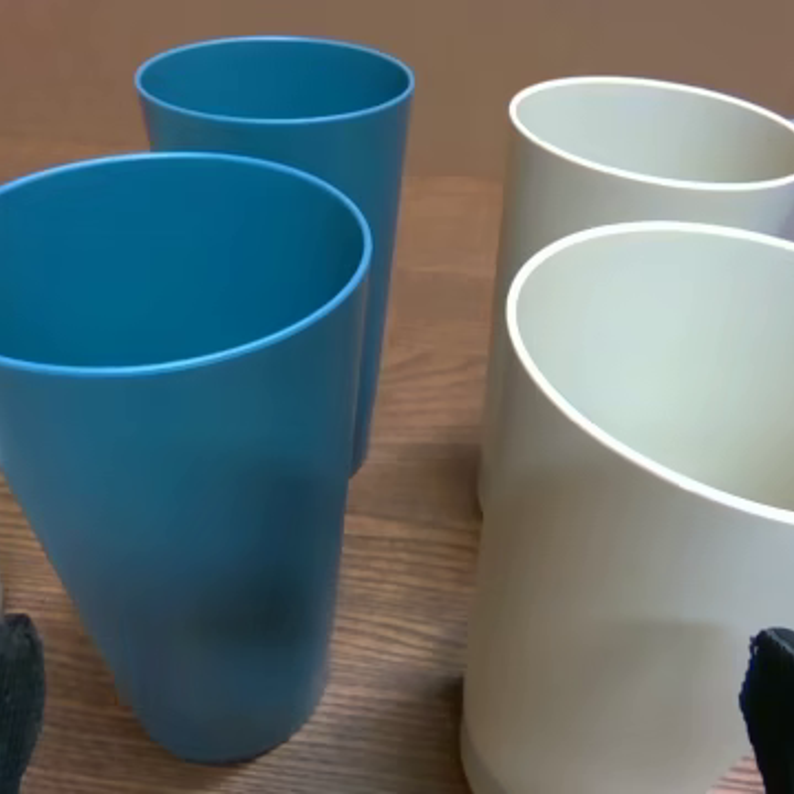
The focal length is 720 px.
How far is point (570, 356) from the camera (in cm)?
16.9
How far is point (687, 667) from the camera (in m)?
0.124
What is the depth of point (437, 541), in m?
0.299
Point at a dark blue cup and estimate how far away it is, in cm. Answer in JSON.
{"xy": [135, 290], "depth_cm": 18.8}
